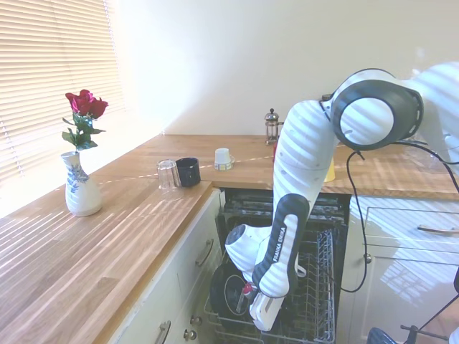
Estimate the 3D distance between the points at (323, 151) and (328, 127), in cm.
4.8
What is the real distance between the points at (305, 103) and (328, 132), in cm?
7.3
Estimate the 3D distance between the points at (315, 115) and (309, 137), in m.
0.044
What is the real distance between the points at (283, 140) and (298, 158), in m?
0.054
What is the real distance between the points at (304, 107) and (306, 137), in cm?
6.0
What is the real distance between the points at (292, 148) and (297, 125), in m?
0.048
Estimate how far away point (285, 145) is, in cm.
58.7
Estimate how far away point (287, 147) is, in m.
0.582
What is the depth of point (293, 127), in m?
0.565
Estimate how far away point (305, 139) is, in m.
0.551
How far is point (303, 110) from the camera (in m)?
0.551
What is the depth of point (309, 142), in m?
0.549
